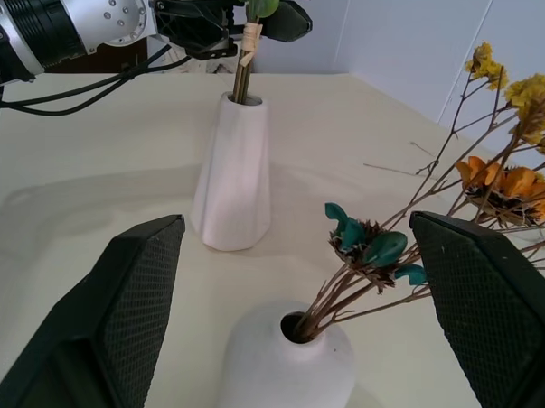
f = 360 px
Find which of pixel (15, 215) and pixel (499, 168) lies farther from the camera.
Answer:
pixel (15, 215)
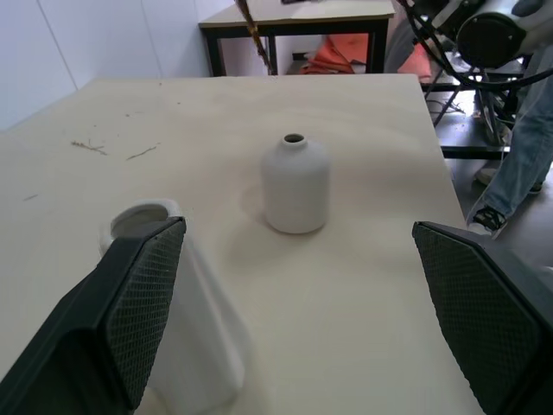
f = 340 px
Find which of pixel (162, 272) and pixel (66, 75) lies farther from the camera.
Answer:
pixel (66, 75)
